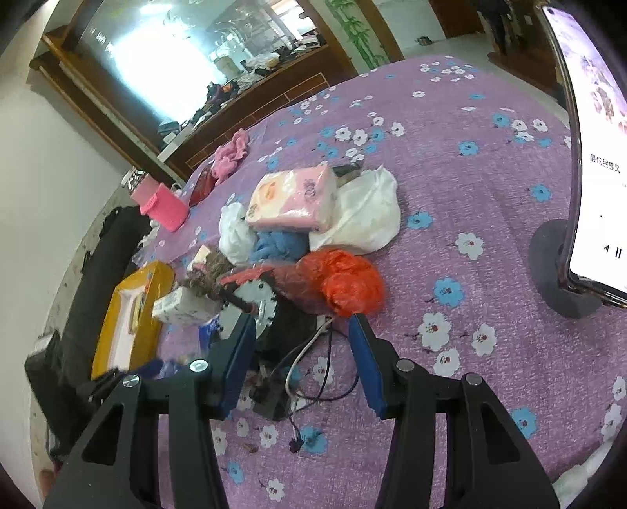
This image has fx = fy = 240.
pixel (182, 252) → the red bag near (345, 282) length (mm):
377
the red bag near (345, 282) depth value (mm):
159
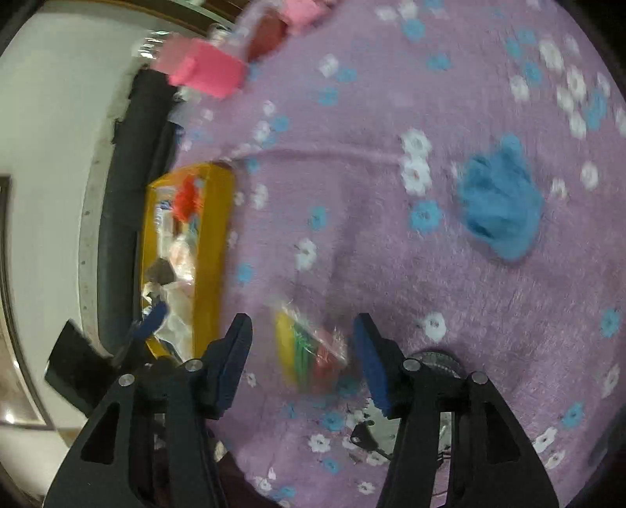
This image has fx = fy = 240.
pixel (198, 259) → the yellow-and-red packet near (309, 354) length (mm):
163
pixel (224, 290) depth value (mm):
273
